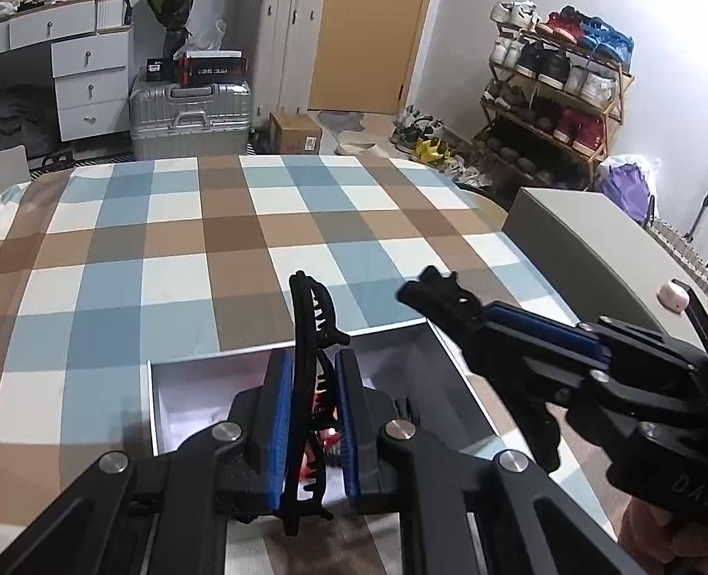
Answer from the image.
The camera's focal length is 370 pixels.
From the lens, the open grey box near (204, 395) is about 8.4 in away.
Looking through the camera, the thin black toothed hair clip near (306, 305) is about 5.1 in away.
Going straight from the spot at pixel (492, 182) to the thin black toothed hair clip near (306, 305) covers 67.1 in.
In this image, the depth of the spot at pixel (602, 88) is roughly 39.3 in.
In this image, the depth of the spot at pixel (602, 288) is roughly 17.0 in.
Along the camera's viewing axis, the spot at pixel (492, 182) is 63.6 in out.
For the spot at pixel (277, 158) versus the spot at pixel (141, 246), closer to the camera is the spot at pixel (141, 246).
In this photo, of the spot at pixel (11, 176) and the spot at pixel (478, 72), the one closer to the camera is the spot at pixel (11, 176).
